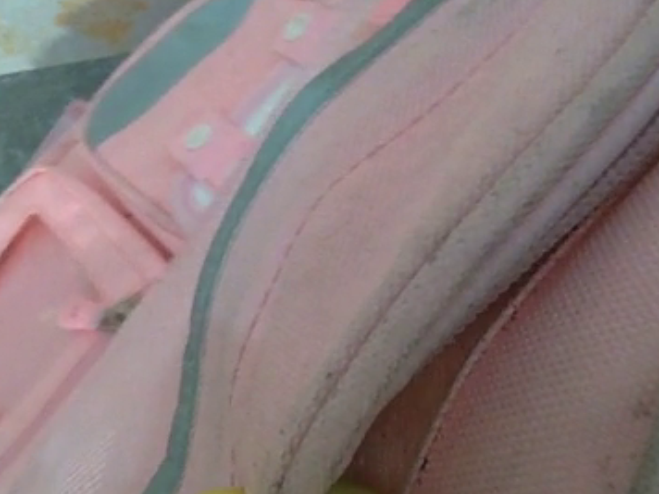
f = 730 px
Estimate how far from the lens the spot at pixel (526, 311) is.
0.093 meters.

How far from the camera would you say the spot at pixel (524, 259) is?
Close to 0.087 meters.

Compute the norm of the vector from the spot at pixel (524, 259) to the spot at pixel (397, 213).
roughly 0.016 meters

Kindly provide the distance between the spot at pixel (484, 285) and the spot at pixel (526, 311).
Around 0.012 meters, point to point.

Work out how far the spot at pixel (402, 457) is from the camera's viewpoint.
The camera is 0.091 meters from the spot at pixel (402, 457).

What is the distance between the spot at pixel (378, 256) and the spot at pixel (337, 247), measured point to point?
approx 0.009 meters

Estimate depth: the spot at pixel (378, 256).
Close to 0.085 meters.

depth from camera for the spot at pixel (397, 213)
0.088 meters.

